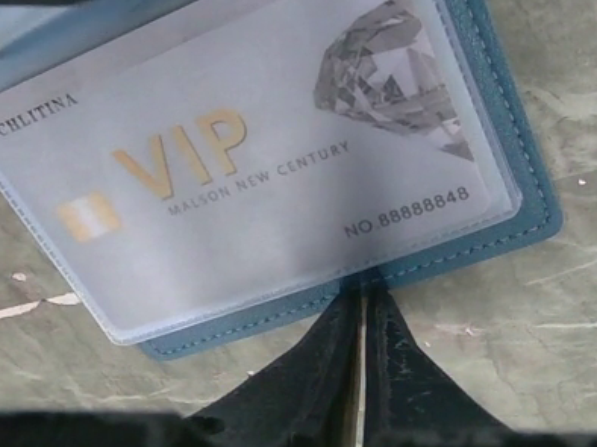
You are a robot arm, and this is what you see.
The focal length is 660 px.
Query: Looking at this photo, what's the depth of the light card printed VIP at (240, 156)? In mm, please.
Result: ~121 mm.
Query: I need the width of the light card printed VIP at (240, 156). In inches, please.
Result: ~2.3 in.
